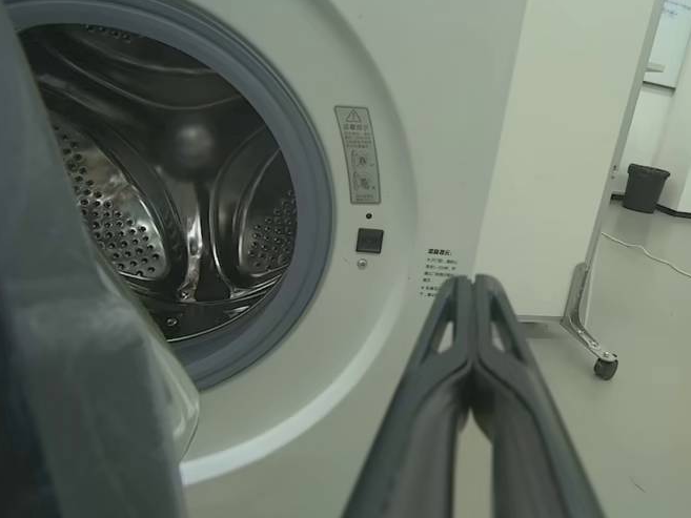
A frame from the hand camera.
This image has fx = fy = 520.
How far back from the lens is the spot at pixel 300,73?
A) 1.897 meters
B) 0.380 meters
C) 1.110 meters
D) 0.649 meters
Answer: B)
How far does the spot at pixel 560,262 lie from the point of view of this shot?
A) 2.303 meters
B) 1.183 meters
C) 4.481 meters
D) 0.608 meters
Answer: B)
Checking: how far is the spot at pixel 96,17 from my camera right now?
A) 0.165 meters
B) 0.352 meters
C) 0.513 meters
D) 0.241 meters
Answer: B)
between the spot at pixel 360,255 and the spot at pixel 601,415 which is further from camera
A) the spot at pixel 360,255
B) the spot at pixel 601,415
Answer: B)
